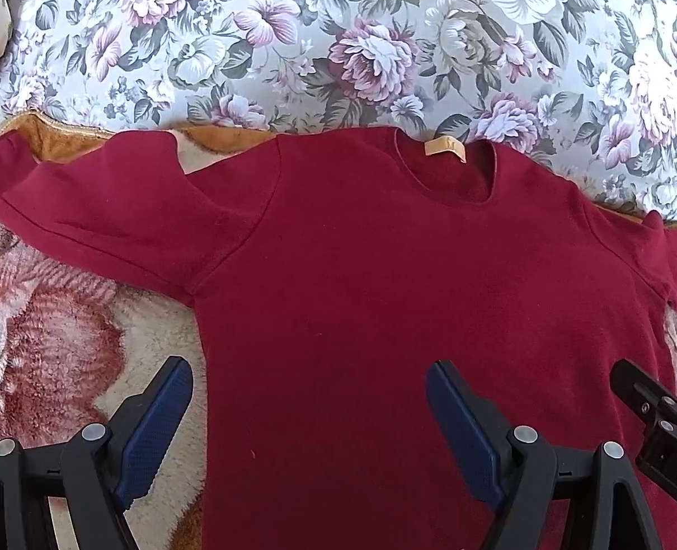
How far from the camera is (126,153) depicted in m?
0.23

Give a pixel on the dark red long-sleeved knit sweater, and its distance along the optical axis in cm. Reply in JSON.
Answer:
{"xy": [369, 304], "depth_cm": 19.7}

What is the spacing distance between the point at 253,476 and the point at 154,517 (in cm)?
5.7

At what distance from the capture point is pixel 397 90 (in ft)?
0.96

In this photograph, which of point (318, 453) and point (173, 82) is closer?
point (318, 453)

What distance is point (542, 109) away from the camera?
0.929 feet

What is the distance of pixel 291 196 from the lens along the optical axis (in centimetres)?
24.4

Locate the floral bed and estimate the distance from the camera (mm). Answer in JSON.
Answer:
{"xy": [314, 23], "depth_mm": 262}

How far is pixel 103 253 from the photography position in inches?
7.26

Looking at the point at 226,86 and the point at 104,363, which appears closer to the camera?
the point at 104,363

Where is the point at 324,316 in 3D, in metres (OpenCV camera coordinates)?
(-0.007, 0.023, 0.188)

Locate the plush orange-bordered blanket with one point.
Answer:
(5, 348)

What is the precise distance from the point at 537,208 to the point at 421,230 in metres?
0.14

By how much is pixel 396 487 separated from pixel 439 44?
0.35 m

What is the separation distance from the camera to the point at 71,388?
0.477 feet

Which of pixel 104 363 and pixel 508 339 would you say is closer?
pixel 104 363

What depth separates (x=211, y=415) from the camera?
0.15m

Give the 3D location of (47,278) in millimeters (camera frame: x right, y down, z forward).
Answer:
(-202, 2, 178)

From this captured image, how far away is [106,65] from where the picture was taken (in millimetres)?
273

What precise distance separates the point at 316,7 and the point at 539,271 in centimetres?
30.1
